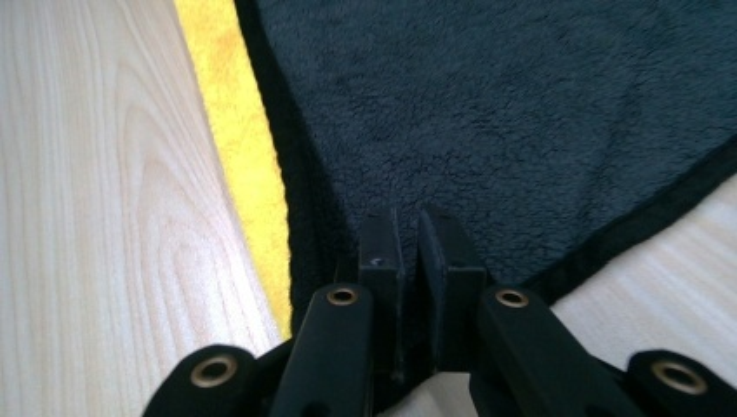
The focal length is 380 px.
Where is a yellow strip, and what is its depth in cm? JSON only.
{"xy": [207, 18], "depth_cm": 19.8}
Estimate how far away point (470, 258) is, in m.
0.074
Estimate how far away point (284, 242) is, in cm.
11.3
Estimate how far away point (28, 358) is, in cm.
12.6
